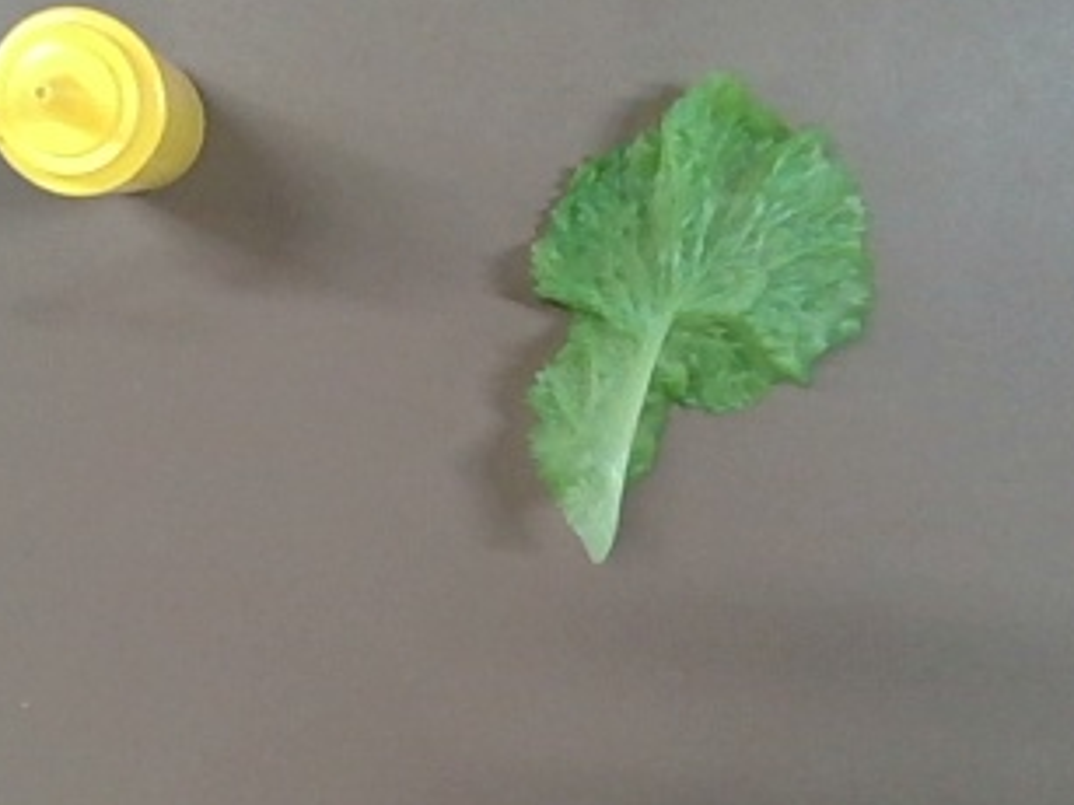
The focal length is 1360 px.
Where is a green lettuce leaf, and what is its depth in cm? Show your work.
Position in the image: (694, 288)
Endpoints: (532, 417), (830, 152)
Size in the image = sqrt((830 - 532)^2 + (417 - 152)^2) = 399 px
True size ≈ 14.4 cm
Depth = focal length * true size / size in the image = 1360 * 14.4 / 399 = 49.1 cm
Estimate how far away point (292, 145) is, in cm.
49.4
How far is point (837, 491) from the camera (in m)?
0.529
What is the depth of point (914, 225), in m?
0.503
